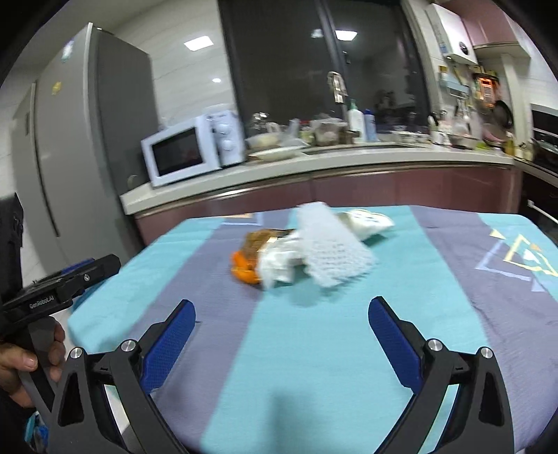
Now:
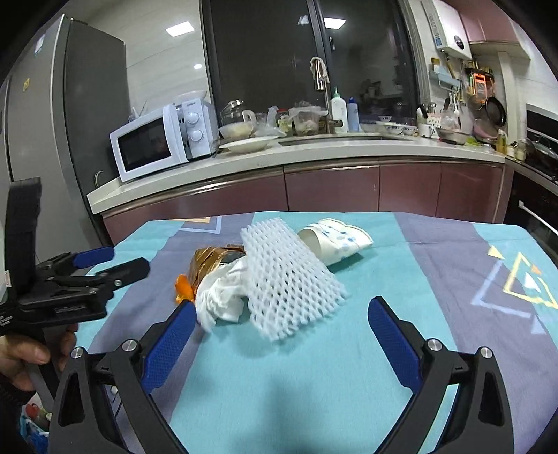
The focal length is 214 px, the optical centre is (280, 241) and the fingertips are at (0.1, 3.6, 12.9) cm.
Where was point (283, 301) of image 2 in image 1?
[329, 262]
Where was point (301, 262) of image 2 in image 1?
[340, 235]
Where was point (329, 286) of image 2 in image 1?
[362, 253]
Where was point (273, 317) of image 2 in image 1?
[322, 275]
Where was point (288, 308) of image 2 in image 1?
[332, 268]
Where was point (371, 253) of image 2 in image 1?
[392, 235]
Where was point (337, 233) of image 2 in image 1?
[365, 217]
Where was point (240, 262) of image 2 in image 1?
[294, 234]
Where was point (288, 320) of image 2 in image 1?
[333, 277]
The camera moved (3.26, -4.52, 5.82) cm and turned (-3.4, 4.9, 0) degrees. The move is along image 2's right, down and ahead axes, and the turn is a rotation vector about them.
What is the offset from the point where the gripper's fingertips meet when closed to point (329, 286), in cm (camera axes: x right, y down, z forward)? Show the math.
Match in image 1: (362, 253)
Lens distortion: small
Without the rotation = (362, 253) rotated by (3.4, -4.9, 0) degrees = (342, 240)
Parallax in y = 240 - 286 = -46 px
Pixels from centre = 240 - 241 = -1 px
Depth = (focal length * move down - pixels from centre * move ahead) / parallax = (214 * (-4.52) - (-1) * 5.82) / (-46) = (-967.28 - (-5.82)) / (-46) = -961.46 / (-46) = 20.9 cm
Right of the camera ~ 5.0 cm
Down from the camera ~ 4.5 cm
Offset = (right, down, depth) - fingertips = (5.0, 4.5, 20.9) - (0.1, 3.6, 12.9) = (4.9, 0.9, 8.0) cm
Between the fingers? no
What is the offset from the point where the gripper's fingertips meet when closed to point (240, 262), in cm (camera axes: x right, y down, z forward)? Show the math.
Match in image 1: (294, 234)
Lens distortion: small
Without the rotation = (294, 234) rotated by (3.4, -4.9, 0) degrees = (276, 221)
Parallax in y = 221 - 262 = -41 px
Pixels from centre = 221 - 241 = -20 px
Depth = (focal length * move down - pixels from centre * move ahead) / parallax = (214 * (-4.52) - (-20) * 5.82) / (-41) = (-967.28 - (-116.4)) / (-41) = -850.88 / (-41) = 20.8 cm
Right of the camera = (x - centre x) * depth / focal length = (240 - 280) * 20.8 / 214 = -3.9 cm
Down from the camera = (y - centre y) * depth / focal length = (262 - 241) * 20.8 / 214 = 2.0 cm
Offset = (right, down, depth) - fingertips = (-3.9, 2.0, 20.8) - (0.1, 3.6, 12.9) = (-4.0, -1.6, 7.9) cm
Between the fingers? no
